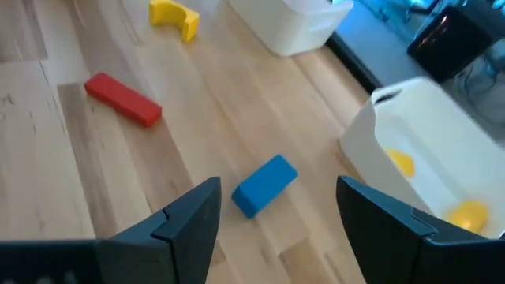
Relative to the blue block at 256,192, which way is the red block at 104,87 in the photo: right or left? Format: JSON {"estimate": "left"}
Would the gripper, opening to 0.8 inches, be too small for the blue block at 256,192? Format: JSON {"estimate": true}
Is the red block at 104,87 narrow enough to go between the gripper's fingers at their full opening of 2 inches? Format: JSON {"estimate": true}
